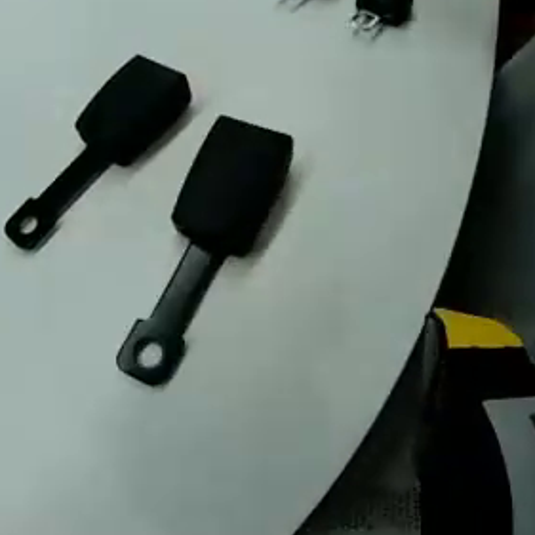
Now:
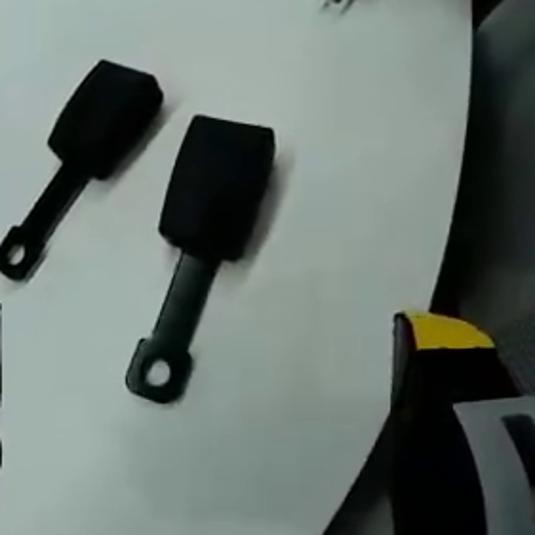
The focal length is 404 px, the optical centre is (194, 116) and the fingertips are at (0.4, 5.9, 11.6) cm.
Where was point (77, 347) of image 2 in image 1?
[74, 320]
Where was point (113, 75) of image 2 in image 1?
[146, 70]
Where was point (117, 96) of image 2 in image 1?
[147, 90]
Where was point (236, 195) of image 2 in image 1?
[249, 195]
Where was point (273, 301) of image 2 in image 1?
[276, 299]
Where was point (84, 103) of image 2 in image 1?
[115, 93]
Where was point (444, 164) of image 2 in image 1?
[454, 186]
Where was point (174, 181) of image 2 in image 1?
[191, 176]
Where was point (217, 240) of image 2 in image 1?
[226, 236]
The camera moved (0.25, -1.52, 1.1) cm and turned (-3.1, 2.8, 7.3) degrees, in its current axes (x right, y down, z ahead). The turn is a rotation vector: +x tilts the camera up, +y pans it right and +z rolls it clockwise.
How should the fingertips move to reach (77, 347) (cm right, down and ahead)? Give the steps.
Match in image 1: (74, 320)
Lens distortion: too large to triangulate
Estimated depth ≈ 18.7 cm
Right of the camera ≈ -6.4 cm
Down from the camera ≈ 12.5 cm
From the fingertips = (right, down, depth) - fingertips = (-6.4, 12.5, 18.7) - (0.4, 5.9, 11.6) = (-6.8, 6.6, 7.1) cm
Would closing now pinch that exact spot? no
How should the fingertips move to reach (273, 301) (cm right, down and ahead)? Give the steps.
Match in image 1: (276, 299)
Lens distortion: large, but it mostly cancels out here
Corrected for the turn = (276, 299) rotated by (3.1, -2.8, -7.3) degrees = (275, 261)
Parallax in y = 261 - 301 = -40 px
Pixels from centre = 261 - 116 = 145 px
Depth = (focal length × move down - pixels from centre × move ahead) / parallax = (404 × (-1.52) - 145 × 1.1) / (-40) = (-614.08 - 159.5) / (-40) = -773.58 / (-40) = 19.3 cm
Right of the camera ≈ 4.1 cm
Down from the camera ≈ 9.7 cm
From the fingertips = (right, down, depth) - fingertips = (4.1, 9.7, 19.3) - (0.4, 5.9, 11.6) = (3.7, 3.8, 7.7) cm
Would closing now pinch that exact spot? no
